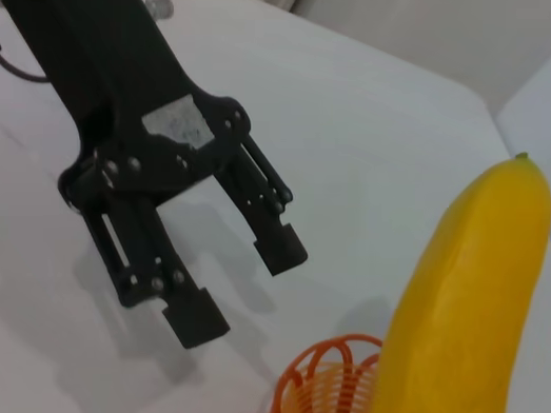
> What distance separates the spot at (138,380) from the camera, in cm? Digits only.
27.0
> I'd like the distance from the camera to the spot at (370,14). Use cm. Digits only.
139.8
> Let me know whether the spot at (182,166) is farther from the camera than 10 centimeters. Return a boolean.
True
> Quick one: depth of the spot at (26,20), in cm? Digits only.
24.4
